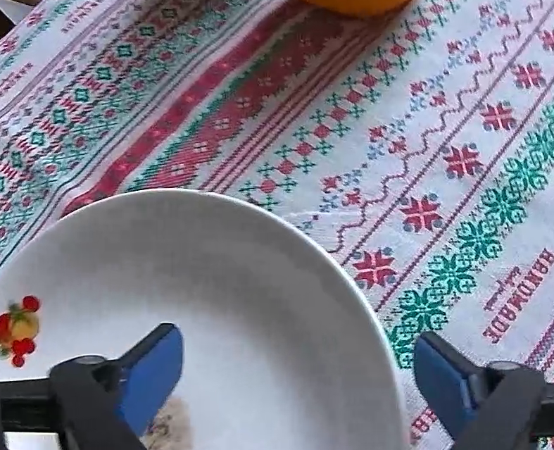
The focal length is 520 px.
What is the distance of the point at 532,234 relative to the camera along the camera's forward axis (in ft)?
0.588

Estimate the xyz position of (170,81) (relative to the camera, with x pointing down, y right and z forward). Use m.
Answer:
(-0.075, -0.056, 0.263)

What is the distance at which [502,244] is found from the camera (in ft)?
0.595

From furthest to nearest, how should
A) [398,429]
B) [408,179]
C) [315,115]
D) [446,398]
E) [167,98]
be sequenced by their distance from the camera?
[167,98]
[315,115]
[408,179]
[398,429]
[446,398]

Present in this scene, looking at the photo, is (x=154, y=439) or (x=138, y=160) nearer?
(x=154, y=439)

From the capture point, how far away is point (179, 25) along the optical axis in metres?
0.284

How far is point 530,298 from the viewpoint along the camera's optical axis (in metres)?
0.170

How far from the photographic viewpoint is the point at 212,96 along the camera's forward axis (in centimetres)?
24.9

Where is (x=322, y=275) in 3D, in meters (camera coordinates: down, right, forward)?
(0.016, 0.014, 0.162)

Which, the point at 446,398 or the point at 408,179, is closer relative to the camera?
the point at 446,398

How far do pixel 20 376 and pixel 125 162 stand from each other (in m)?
0.112

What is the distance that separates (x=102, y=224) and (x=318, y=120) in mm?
102

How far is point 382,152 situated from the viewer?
0.694ft

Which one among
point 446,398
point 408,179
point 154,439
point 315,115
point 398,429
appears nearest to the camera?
point 446,398

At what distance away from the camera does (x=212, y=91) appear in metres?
0.251

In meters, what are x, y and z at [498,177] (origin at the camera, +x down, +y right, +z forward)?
(-0.018, 0.087, 0.192)

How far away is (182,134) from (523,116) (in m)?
0.155

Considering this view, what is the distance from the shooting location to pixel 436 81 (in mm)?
220

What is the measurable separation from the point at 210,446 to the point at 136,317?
2.40 inches

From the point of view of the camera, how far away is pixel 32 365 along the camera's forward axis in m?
0.200

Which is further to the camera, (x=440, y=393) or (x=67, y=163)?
(x=67, y=163)

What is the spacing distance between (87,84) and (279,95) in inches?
4.84

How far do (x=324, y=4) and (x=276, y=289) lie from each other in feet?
0.480
